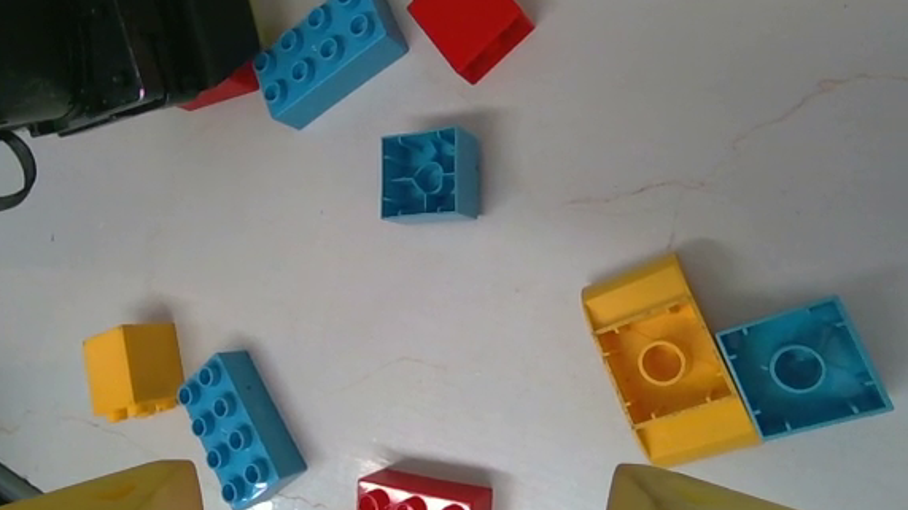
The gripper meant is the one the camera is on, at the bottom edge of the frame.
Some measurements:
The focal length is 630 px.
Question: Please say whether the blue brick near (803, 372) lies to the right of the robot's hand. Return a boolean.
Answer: true

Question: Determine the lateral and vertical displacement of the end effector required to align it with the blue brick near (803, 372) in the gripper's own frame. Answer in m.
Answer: It's 0.109 m right and 0.029 m down in the gripper's frame.

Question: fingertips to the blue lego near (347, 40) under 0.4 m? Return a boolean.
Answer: true

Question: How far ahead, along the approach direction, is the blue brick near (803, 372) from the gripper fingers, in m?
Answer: 0.071 m ahead.

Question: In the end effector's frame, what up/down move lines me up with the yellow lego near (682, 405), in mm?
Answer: You'd move 46 mm down.

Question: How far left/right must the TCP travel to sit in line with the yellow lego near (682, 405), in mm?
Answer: 82 mm right, roughly.

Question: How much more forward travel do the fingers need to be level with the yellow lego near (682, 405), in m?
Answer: 0.077 m.

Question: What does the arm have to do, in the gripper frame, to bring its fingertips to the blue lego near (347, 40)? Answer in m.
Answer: Measured from the fingertips in the tool frame, the blue lego near (347, 40) lies 0.023 m left, 0.042 m up and 0.200 m forward.

